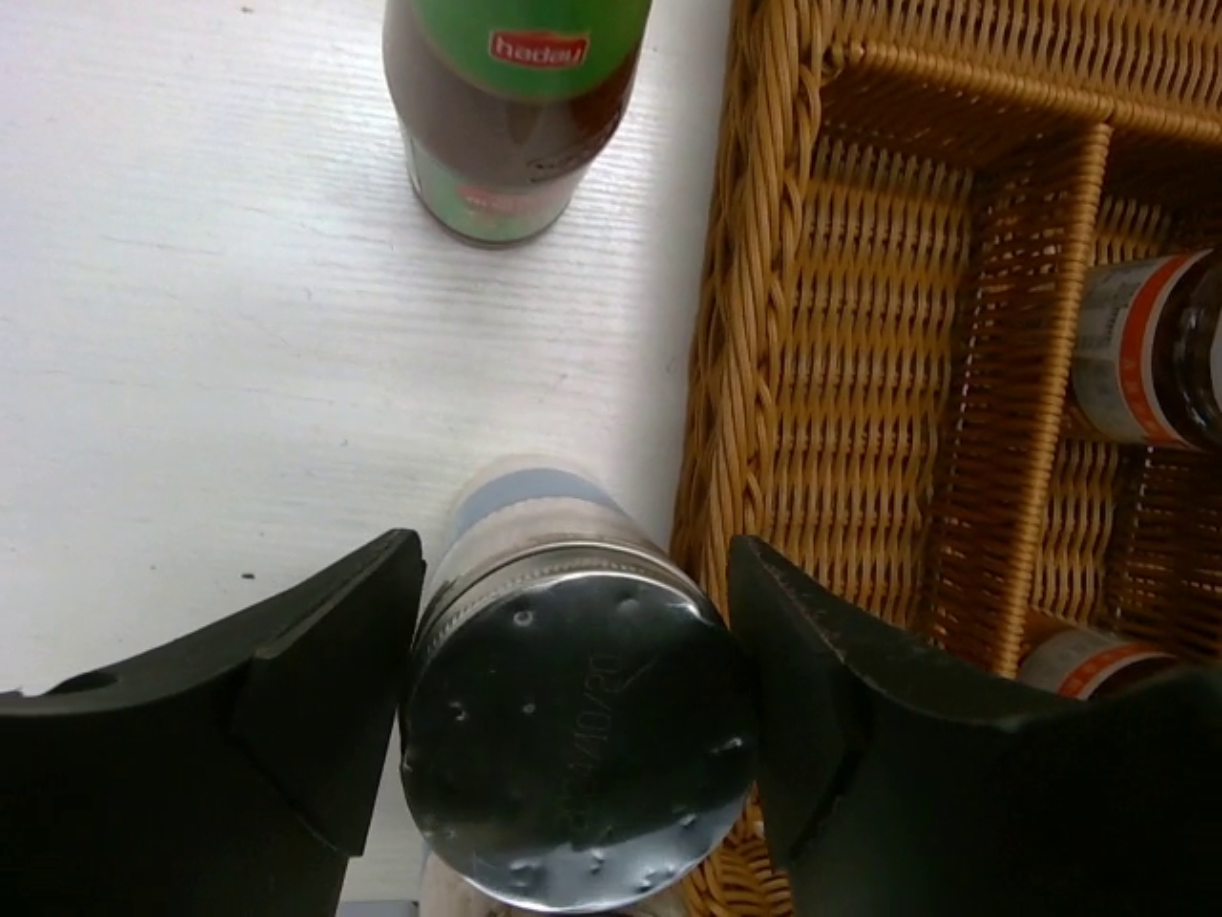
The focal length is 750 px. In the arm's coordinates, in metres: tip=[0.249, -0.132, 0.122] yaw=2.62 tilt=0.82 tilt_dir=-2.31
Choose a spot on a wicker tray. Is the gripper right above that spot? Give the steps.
Wicker tray: at (930, 167)
Going straight down, the gripper lands at: (569, 550)
Offset right in the picture: about 0.150 m
Offset up in the picture: about 0.113 m
Picture right, in the arm's axes = (cos(yaw), sin(yaw)) = (cos(2.62), sin(2.62)) = (-0.867, 0.498)
Picture up, in the arm's axes = (-sin(yaw), cos(yaw)) = (-0.498, -0.867)
Move = offset right * picture right + offset up * picture up = 0.150 * (-0.867, 0.498) + 0.113 * (-0.498, -0.867) = (-0.186, -0.023) m
Target = tip + move = (0.249, -0.132) + (-0.186, -0.023) = (0.063, -0.155) m
Length of the move = sqrt((-0.186)^2 + (-0.023)^2) = 0.187 m
Lined up (within 0.02 m)? 0.187 >= 0.02, so no
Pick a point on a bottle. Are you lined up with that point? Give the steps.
Bottle: at (1148, 354)
Going straight down, the gripper lands at: (569, 550)
Offset right in the picture: about 0.176 m
Offset up in the picture: about 0.042 m
Picture right, in the arm's axes = (cos(yaw), sin(yaw)) = (cos(2.62), sin(2.62)) = (-0.867, 0.498)
Picture up, in the arm's axes = (-sin(yaw), cos(yaw)) = (-0.498, -0.867)
Move = offset right * picture right + offset up * picture up = 0.176 * (-0.867, 0.498) + 0.042 * (-0.498, -0.867) = (-0.174, 0.051) m
Target = tip + move = (0.249, -0.132) + (-0.174, 0.051) = (0.075, -0.081) m
Length of the move = sqrt((-0.174)^2 + 0.051^2) = 0.181 m
Lined up (within 0.02 m)? 0.181 >= 0.02, so no
